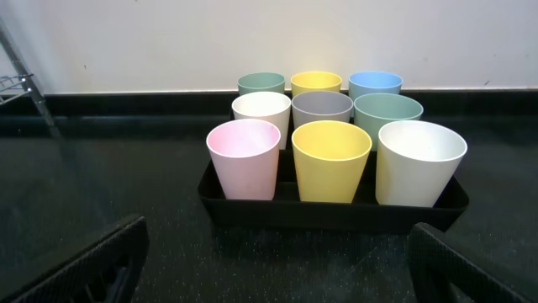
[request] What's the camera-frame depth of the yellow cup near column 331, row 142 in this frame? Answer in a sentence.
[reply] In camera coordinates, the yellow cup near column 331, row 142 has a depth of 11.5 inches.
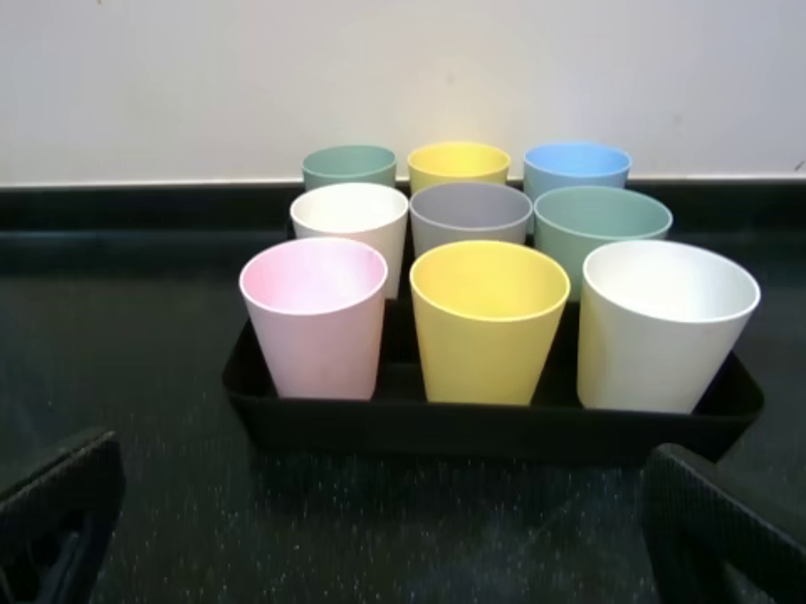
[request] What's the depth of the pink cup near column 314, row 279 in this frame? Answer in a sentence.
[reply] In camera coordinates, the pink cup near column 314, row 279 has a depth of 11.8 inches.
